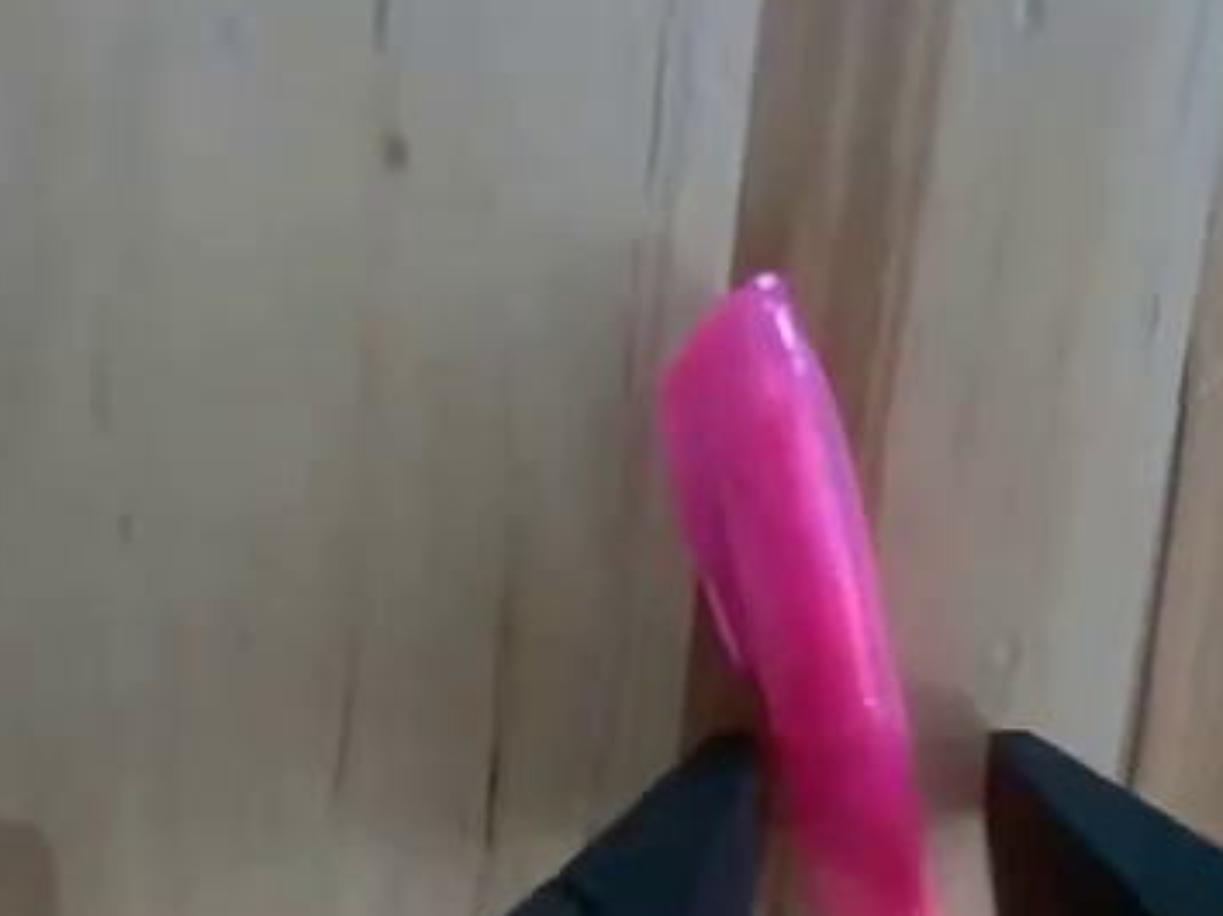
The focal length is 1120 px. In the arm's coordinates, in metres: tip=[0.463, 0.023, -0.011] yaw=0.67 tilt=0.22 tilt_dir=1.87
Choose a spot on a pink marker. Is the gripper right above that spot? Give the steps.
Pink marker: pixel (806, 686)
Where the gripper would land: (881, 775)
Error right in the image ~ -0.009 m
Error up in the image ~ 0.013 m
Image right, in the arm's axes = (cos(yaw), sin(yaw)) = (cos(0.67), sin(0.67)) = (0.784, 0.621)
Image up, in the arm's axes = (-sin(yaw), cos(yaw)) = (-0.621, 0.784)
Move = error right * image right + error up * image up = -0.009 * (0.784, 0.621) + 0.013 * (-0.621, 0.784) = (-0.015, 0.005) m
Target = tip + move = (0.463, 0.023) + (-0.015, 0.005) = (0.448, 0.028) m
Length of the move = sqrt((-0.015)**2 + 0.005**2) = 0.016 m
Lined up (within 0.02 m)? 0.016 < 0.02, so yes
